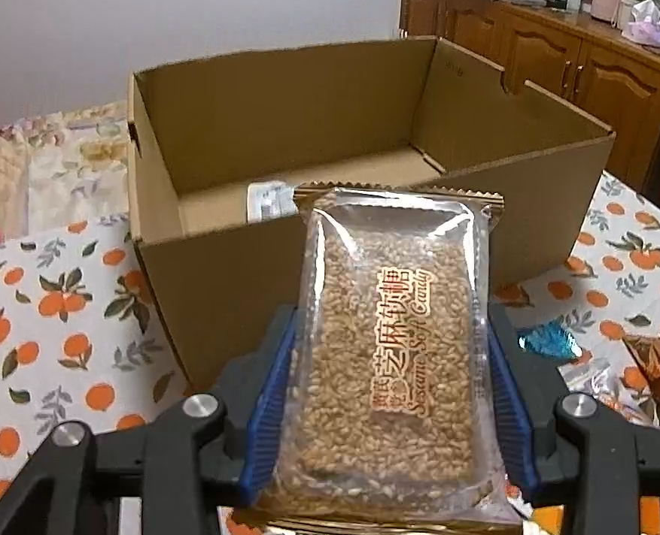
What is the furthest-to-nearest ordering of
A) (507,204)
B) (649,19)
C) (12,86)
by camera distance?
(12,86), (649,19), (507,204)

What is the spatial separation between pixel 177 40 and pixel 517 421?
2.16 meters

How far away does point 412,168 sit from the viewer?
18.09 inches

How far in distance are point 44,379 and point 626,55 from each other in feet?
5.22

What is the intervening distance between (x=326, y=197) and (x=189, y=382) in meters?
0.17

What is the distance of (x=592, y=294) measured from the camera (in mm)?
324

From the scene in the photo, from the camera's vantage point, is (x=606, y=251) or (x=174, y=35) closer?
(x=606, y=251)

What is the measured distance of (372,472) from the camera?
0.09 metres

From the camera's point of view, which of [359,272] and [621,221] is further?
[621,221]

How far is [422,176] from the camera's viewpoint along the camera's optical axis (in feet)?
1.47

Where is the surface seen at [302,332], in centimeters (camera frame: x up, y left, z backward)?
(-1.5, 0.7, -11.0)

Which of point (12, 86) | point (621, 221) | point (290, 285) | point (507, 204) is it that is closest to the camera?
point (290, 285)

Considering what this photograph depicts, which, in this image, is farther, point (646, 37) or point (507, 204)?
point (646, 37)

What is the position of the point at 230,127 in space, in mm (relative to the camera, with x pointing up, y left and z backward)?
(125, 93, -404)

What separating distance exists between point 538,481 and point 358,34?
244.1cm

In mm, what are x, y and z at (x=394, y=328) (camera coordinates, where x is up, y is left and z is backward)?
(-15, -15, -110)

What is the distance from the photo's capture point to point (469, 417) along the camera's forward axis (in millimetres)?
98

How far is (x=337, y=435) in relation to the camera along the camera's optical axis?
9.6 cm

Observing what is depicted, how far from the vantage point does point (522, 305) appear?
31.9cm

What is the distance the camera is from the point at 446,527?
88 millimetres

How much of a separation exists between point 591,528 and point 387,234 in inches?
3.51

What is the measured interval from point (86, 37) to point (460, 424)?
2.14 m

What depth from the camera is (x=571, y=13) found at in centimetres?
144.5
